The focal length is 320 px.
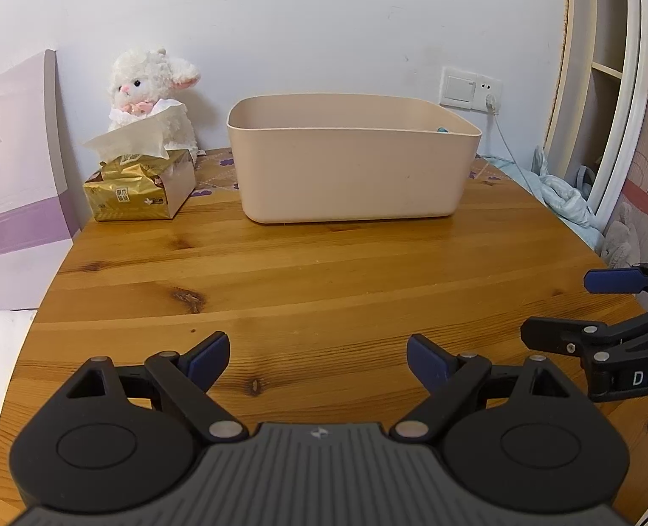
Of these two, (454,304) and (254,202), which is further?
(254,202)

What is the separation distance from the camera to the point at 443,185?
341 mm

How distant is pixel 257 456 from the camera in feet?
0.170

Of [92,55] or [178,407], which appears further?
[92,55]

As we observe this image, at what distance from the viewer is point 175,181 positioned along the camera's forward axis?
14.68 inches

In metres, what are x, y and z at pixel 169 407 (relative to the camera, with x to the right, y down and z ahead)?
(-0.041, 0.039, 0.072)

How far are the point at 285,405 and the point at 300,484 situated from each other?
16.7 centimetres

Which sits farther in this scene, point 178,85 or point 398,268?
point 178,85

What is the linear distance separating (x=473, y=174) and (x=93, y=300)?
603 millimetres

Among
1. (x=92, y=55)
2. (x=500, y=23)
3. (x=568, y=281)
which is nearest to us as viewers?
(x=568, y=281)

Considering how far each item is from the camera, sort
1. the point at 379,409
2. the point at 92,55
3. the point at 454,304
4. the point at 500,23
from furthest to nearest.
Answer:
the point at 500,23, the point at 92,55, the point at 454,304, the point at 379,409

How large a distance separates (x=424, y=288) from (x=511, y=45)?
2.212ft

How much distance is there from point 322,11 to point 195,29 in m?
0.229

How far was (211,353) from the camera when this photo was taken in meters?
0.121

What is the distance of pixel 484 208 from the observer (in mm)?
422

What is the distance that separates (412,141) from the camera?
295mm

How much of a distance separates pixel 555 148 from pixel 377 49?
0.609 metres

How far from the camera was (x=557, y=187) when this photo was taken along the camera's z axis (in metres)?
0.603

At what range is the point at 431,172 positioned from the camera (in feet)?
1.068

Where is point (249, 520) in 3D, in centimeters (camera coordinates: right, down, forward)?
(-1.1, 4.0, 3.6)

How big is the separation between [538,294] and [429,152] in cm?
19.4

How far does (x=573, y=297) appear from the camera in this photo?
281 millimetres

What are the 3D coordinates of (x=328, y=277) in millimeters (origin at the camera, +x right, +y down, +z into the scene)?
(4, 13, 300)
